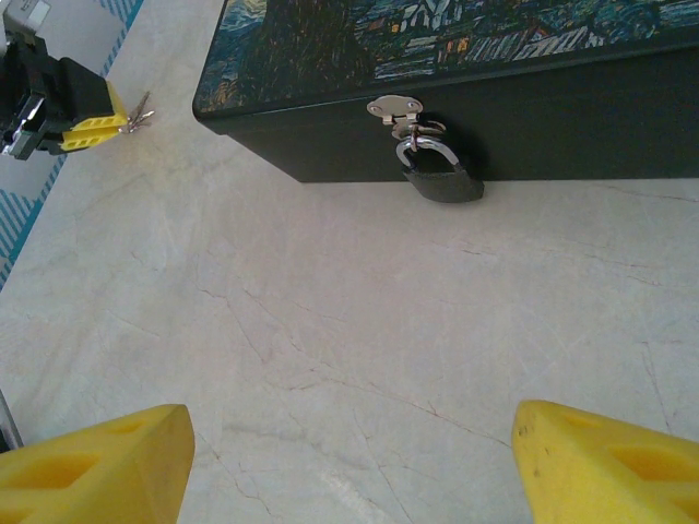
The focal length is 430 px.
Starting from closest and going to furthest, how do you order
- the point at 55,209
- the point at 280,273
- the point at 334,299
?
the point at 334,299
the point at 280,273
the point at 55,209

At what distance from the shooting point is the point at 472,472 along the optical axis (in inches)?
7.40

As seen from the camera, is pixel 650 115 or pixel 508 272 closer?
pixel 650 115

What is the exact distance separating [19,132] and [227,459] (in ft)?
1.023

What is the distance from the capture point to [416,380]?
212mm

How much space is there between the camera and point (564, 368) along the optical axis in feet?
0.587

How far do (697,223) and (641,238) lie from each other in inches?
0.74

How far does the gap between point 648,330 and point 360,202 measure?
0.156 metres

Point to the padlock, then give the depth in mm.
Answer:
(442, 175), 193 mm

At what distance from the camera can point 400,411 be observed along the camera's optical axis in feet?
0.699

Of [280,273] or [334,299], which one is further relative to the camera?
[280,273]

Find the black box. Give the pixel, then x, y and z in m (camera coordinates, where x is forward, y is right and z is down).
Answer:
(568, 109), at (0.144, 0.076, -0.052)

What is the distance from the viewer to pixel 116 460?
68 millimetres

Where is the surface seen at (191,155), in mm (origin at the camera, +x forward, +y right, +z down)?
(370, -132, -93)

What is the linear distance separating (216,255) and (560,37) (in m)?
0.256

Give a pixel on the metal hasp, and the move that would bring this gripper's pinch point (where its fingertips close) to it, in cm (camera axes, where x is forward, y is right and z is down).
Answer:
(395, 107), offset (6.9, 1.8, -9.4)

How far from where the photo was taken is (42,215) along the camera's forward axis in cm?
51.5

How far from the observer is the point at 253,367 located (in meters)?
0.271

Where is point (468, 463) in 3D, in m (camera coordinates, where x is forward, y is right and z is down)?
(0.190, 0.055, 0.089)

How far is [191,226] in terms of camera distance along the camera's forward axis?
344mm
